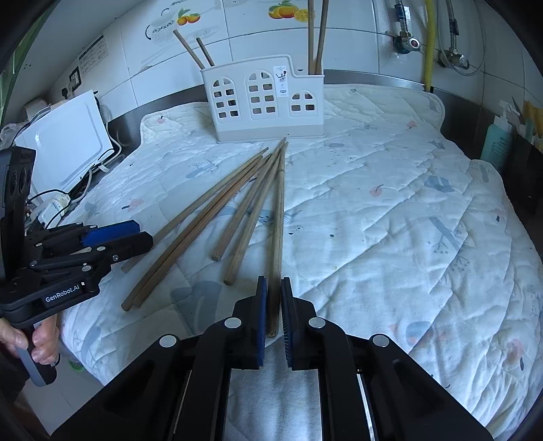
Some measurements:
**Question:** The quilted mat at (390, 210) vs the spot at (266, 110), which is nearer the lens? (Use "unknown" if it's out of view.)
**Answer:** The quilted mat at (390, 210)

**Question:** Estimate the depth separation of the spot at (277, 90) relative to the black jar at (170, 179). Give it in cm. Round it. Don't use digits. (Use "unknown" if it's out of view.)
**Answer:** unknown

**Question:** Find the white utensil holder and give the pixel. (Use "unknown" if it's out of view.)
**Answer:** (265, 102)

